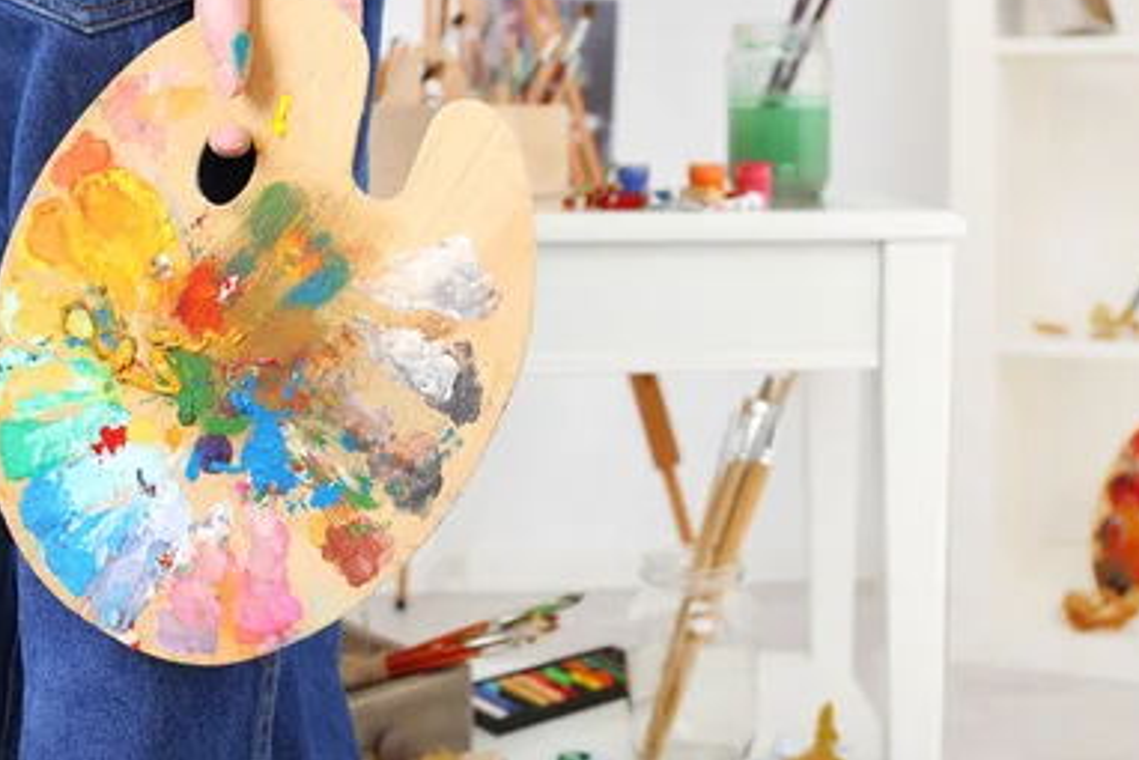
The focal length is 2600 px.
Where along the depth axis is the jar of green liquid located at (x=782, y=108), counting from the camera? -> 229.3 cm
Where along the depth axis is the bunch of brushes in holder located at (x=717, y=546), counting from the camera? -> 221.5 cm
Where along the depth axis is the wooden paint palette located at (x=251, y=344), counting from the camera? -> 145.8 cm
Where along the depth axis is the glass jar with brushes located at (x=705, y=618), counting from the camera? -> 220.7 cm
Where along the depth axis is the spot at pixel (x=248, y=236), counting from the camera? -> 145.2 cm
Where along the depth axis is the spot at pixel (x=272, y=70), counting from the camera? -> 144.4 cm
